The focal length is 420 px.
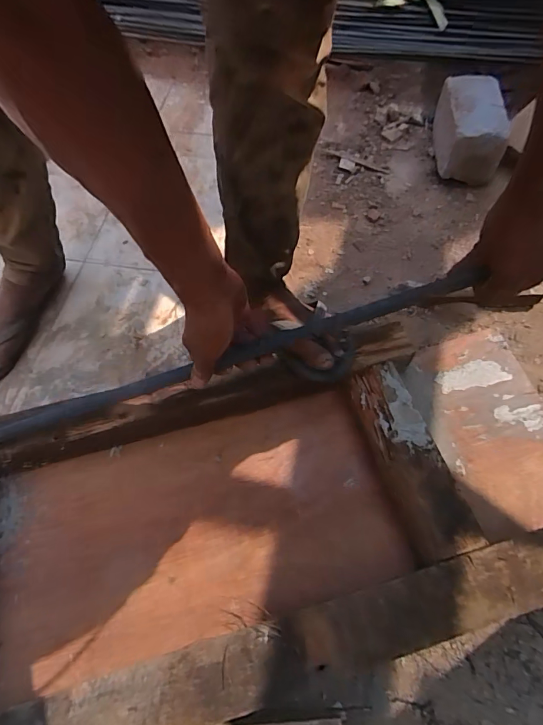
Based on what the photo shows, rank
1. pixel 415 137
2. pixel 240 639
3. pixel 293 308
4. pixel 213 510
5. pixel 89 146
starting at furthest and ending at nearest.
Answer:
1. pixel 415 137
2. pixel 293 308
3. pixel 213 510
4. pixel 240 639
5. pixel 89 146

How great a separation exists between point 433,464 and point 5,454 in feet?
1.81

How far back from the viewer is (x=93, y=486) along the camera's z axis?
0.57 metres

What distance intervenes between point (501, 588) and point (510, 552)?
0.04 metres

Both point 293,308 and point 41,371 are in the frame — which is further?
point 41,371

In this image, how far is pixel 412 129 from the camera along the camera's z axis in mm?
929

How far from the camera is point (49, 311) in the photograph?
781 millimetres

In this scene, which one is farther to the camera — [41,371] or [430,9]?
[430,9]

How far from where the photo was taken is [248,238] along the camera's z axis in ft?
1.83

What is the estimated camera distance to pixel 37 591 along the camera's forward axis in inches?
19.95

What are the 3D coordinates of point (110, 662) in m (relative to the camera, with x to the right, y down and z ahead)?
(-0.181, 0.339, 0.461)

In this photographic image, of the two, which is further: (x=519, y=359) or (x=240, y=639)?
(x=519, y=359)

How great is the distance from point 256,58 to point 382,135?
660mm

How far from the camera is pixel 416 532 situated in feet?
1.66

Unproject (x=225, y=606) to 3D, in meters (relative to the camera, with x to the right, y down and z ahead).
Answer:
(-0.056, 0.294, 0.496)

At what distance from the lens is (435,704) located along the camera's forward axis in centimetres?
47.2

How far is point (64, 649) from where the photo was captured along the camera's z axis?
0.47 m

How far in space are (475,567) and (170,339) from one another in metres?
0.56

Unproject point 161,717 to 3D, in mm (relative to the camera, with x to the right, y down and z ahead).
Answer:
(-106, 343, 393)

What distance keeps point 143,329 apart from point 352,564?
1.669 feet

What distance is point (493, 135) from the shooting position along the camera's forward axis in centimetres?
75.2

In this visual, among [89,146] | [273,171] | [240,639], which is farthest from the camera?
[273,171]

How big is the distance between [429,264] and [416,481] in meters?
0.42
